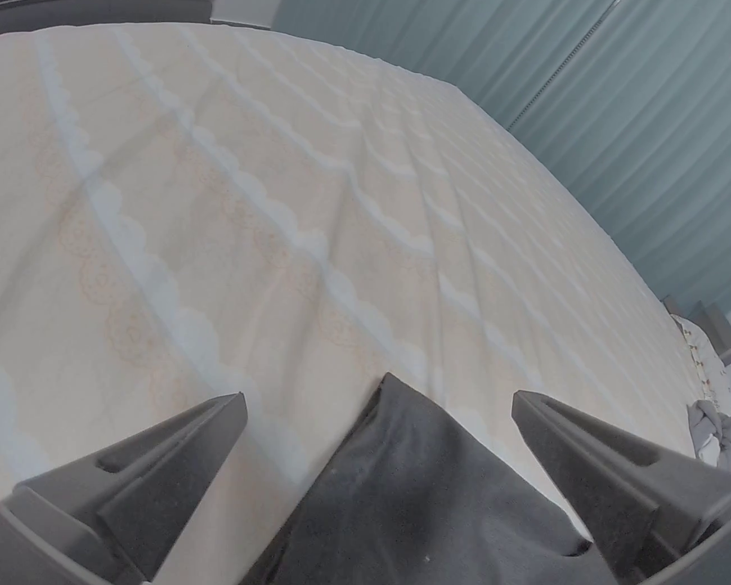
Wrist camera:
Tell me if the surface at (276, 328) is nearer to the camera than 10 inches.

Yes.

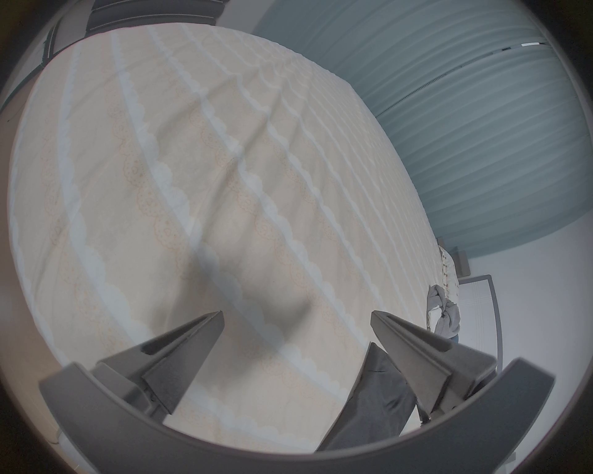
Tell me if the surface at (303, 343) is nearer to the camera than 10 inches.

Yes.

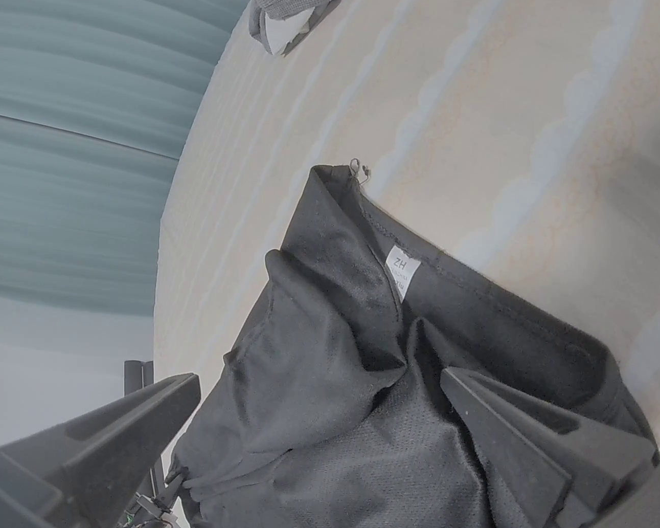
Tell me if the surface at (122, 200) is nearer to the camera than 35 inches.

No.

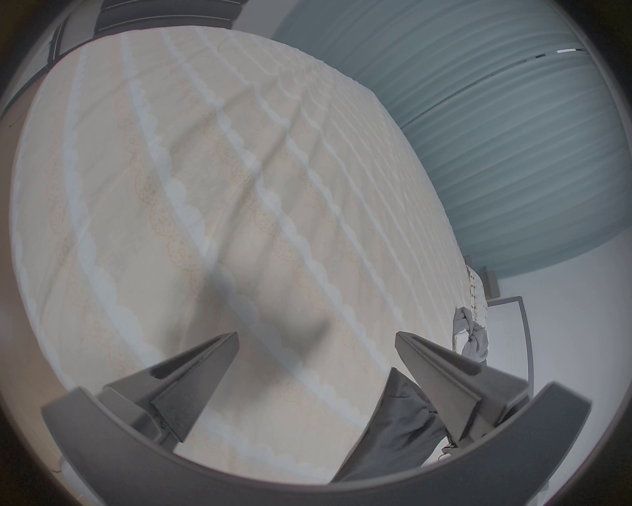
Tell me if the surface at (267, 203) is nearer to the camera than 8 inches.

Yes.

